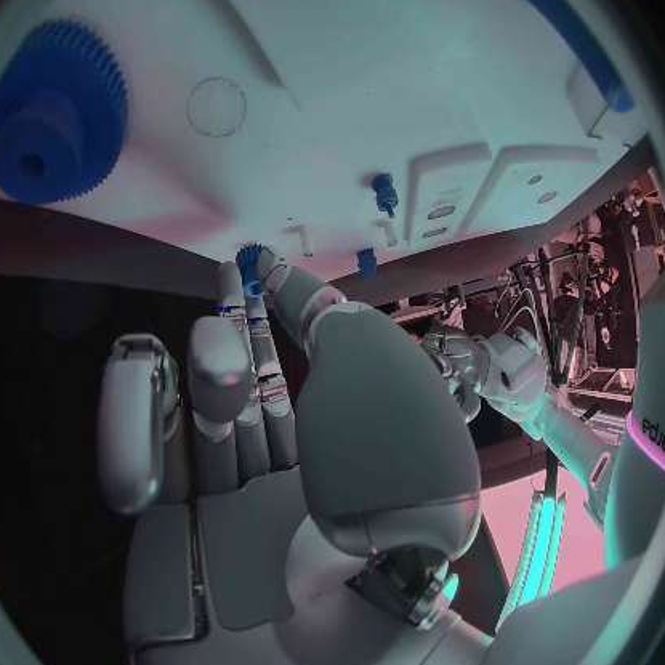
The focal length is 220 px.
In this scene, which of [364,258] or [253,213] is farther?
[364,258]

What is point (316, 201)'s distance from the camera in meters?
0.132

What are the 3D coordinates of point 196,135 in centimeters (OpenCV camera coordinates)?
(-5.3, -6.5, 6.3)

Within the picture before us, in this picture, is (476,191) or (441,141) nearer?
(441,141)

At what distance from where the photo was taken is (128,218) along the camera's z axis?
0.080 m

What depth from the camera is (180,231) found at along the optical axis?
0.113m

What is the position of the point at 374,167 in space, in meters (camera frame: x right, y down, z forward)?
(0.026, -0.077, 0.113)

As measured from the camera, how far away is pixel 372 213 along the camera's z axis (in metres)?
0.163

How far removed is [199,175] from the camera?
0.082m

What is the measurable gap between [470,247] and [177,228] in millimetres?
364

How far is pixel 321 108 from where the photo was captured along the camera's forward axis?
0.071 meters

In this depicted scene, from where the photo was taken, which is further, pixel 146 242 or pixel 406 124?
pixel 146 242

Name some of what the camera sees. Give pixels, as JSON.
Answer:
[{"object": "small blue gear", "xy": [250, 261]}, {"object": "large blue gear", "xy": [55, 114]}]

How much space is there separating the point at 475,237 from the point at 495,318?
1.339 m

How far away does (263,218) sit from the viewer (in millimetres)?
134

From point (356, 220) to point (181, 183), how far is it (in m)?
0.127

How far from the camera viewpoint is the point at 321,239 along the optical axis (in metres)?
0.184

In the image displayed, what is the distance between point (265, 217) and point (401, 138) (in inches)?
3.61
